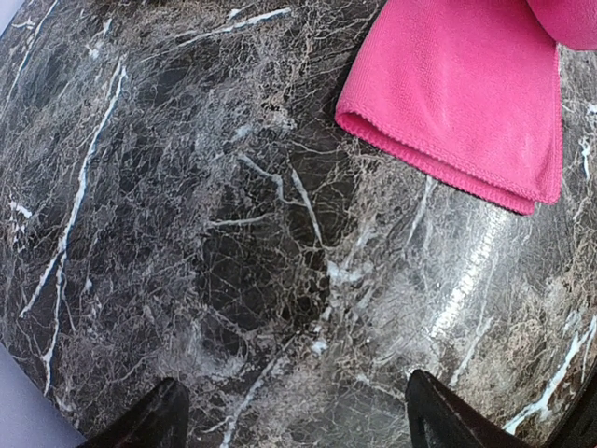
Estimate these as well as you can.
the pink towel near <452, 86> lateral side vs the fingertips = right
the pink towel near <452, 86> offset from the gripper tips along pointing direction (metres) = 0.124
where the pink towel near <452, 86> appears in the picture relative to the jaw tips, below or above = above
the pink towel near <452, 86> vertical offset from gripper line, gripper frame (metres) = up 0.097
